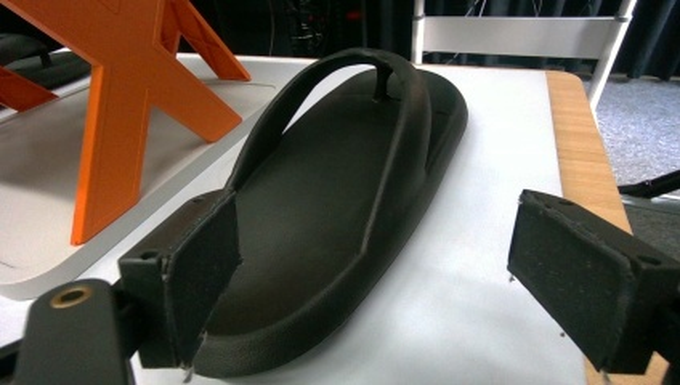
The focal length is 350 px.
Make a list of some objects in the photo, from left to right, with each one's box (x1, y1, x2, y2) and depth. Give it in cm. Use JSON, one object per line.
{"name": "orange plastic rack", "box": [0, 0, 250, 244], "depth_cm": 18.2}
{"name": "white tray", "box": [0, 55, 306, 298], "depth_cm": 27.7}
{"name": "black flip-flop", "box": [194, 50, 467, 377], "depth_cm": 18.3}
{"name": "white folding chair", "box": [412, 0, 637, 111], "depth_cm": 124.2}

